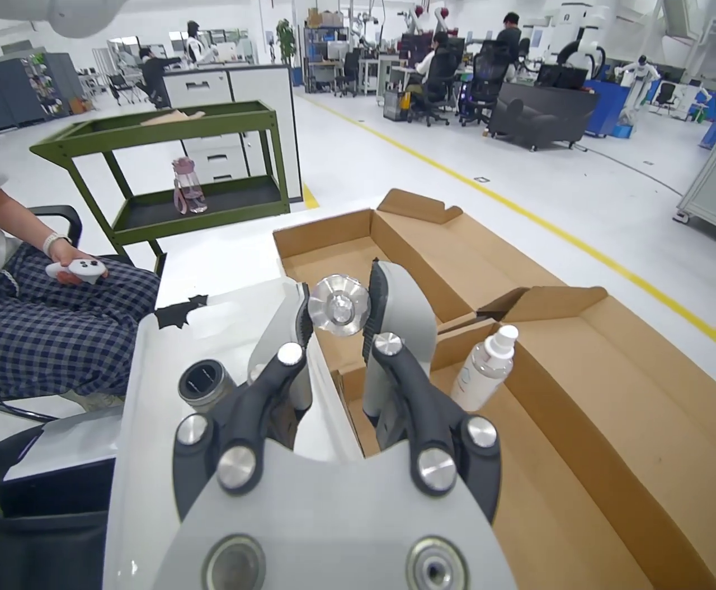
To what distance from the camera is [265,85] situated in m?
1.74

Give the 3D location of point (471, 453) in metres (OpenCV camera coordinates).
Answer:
(0.031, 0.042, 0.064)

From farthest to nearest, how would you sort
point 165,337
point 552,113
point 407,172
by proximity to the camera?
point 552,113, point 407,172, point 165,337

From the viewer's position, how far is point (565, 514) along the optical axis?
0.24 meters

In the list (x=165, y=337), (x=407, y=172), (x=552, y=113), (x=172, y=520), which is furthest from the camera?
(x=552, y=113)

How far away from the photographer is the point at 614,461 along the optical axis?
0.22 metres

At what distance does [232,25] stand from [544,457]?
24.058 feet

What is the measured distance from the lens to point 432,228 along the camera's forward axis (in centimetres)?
58.0

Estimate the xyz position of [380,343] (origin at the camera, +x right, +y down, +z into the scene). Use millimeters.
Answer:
(10, 20, 89)

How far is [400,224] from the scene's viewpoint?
528mm

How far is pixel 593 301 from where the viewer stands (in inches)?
16.14

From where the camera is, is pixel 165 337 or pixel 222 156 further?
pixel 222 156

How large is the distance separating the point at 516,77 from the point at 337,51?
3543mm

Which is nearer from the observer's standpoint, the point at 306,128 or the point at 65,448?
the point at 65,448

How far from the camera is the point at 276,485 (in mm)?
55

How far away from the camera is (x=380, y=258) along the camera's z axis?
1.775ft

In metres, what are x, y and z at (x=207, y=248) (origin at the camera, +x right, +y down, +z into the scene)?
(-0.317, -0.083, 0.598)

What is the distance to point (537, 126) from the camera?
2.91 metres

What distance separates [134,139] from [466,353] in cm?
104.6

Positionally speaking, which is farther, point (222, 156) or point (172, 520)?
point (222, 156)

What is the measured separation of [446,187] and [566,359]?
88.86 inches

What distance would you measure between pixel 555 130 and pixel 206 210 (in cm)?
392.5

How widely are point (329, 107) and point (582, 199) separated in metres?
4.44
